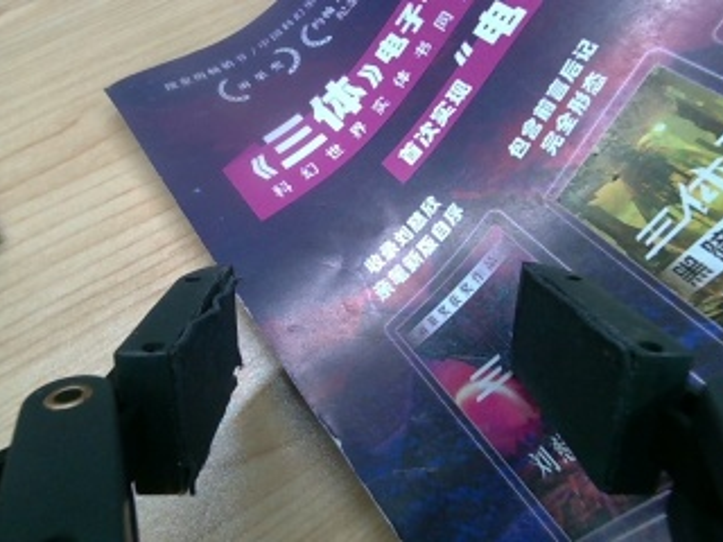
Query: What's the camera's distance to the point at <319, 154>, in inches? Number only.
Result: 5.2
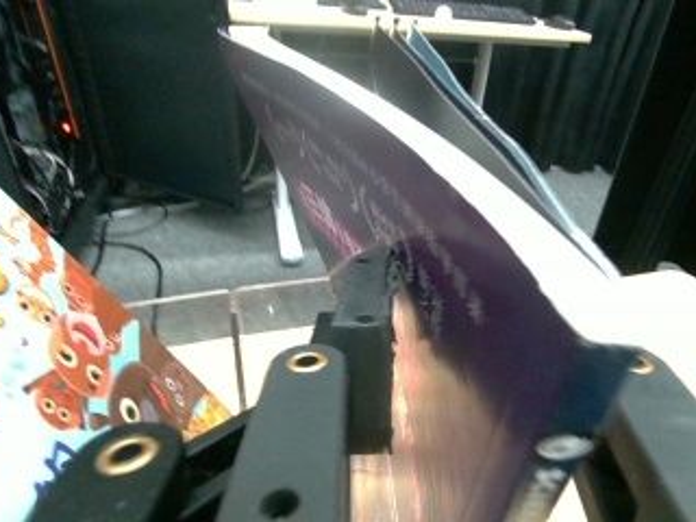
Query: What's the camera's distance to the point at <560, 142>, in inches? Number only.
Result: 87.0
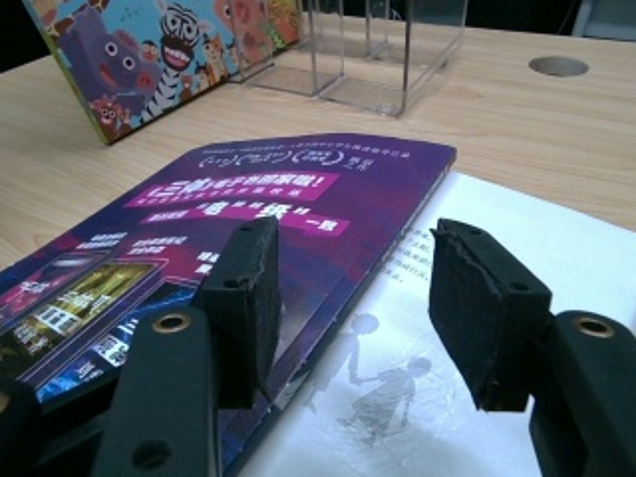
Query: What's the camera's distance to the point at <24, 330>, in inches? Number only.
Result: 6.1
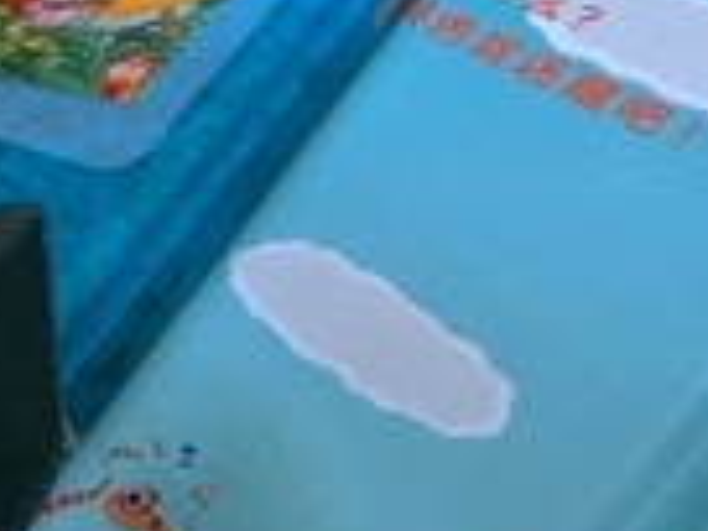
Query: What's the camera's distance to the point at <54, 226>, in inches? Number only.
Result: 5.3
